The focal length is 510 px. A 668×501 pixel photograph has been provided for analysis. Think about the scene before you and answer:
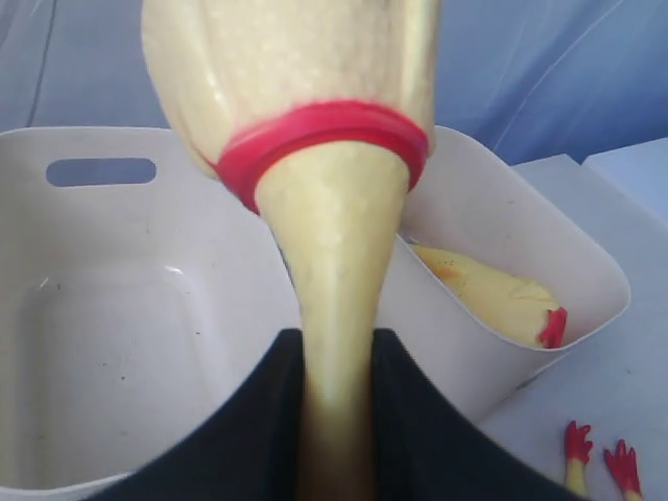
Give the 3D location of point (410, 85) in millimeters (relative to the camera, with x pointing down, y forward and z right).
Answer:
(-29, 106, 16)

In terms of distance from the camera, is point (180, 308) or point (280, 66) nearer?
point (280, 66)

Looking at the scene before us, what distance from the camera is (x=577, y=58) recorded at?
86.5 cm

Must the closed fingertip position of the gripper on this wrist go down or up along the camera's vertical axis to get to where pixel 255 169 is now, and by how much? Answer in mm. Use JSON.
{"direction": "up", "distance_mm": 44}

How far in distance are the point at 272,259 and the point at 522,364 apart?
0.616ft

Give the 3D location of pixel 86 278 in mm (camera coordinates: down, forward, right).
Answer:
(45, 452, -215)

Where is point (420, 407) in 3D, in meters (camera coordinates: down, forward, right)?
(0.029, 0.083, 0.014)

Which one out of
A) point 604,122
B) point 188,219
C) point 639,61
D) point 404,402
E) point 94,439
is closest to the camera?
point 404,402

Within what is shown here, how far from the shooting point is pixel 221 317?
1.454 ft

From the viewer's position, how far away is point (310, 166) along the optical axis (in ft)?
0.326

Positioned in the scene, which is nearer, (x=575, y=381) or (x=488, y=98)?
(x=575, y=381)

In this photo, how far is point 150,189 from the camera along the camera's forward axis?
0.439m

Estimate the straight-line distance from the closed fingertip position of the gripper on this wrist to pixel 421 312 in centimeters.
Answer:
27.5

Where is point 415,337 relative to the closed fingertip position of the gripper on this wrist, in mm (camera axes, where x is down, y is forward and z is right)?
(54, 279, 63)

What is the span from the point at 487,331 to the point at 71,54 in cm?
42.4

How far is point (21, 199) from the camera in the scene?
39.0 centimetres

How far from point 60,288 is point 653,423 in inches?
22.44

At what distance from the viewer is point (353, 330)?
0.099 metres

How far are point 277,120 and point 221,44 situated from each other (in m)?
0.019

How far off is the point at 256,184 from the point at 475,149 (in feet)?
1.518

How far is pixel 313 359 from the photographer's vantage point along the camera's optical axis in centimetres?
10.0

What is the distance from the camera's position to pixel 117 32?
0.472m

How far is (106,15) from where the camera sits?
0.456 metres

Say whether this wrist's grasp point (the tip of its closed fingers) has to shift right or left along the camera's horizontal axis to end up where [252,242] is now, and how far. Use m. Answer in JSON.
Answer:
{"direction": "left", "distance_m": 0.064}

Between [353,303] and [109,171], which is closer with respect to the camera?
[353,303]

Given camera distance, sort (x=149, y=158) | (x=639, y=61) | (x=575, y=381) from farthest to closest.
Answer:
(x=639, y=61)
(x=575, y=381)
(x=149, y=158)

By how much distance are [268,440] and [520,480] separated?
1.30 inches
